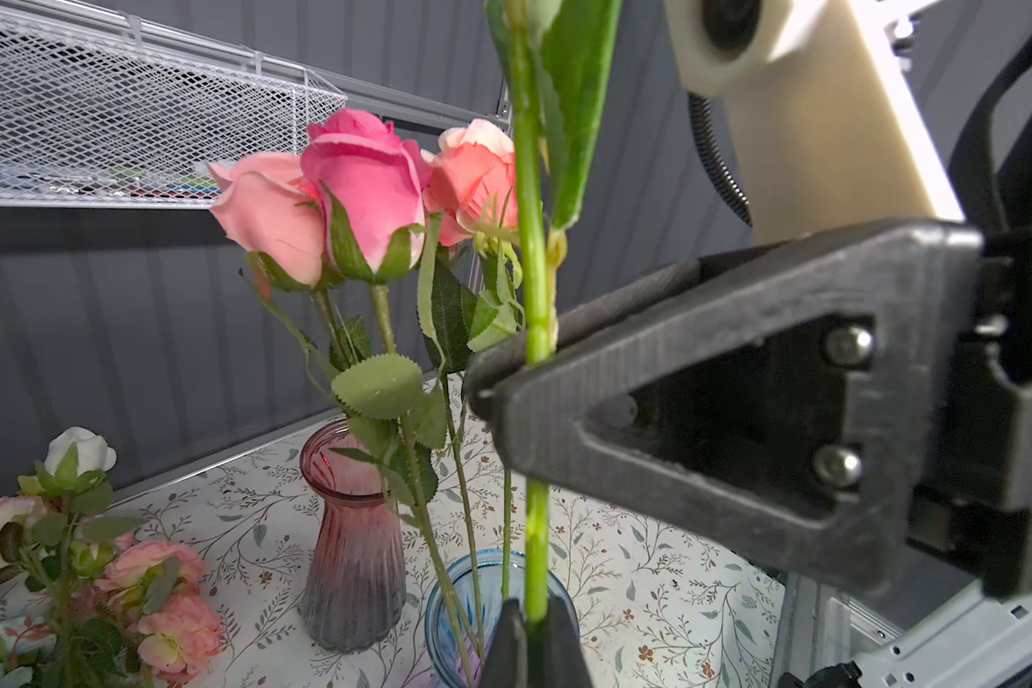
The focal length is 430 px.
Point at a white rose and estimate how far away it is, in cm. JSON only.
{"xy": [95, 451], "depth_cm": 45.8}
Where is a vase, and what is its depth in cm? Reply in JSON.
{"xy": [356, 577], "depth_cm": 39.0}
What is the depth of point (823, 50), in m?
0.092
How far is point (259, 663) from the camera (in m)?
0.412
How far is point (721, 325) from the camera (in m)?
0.078
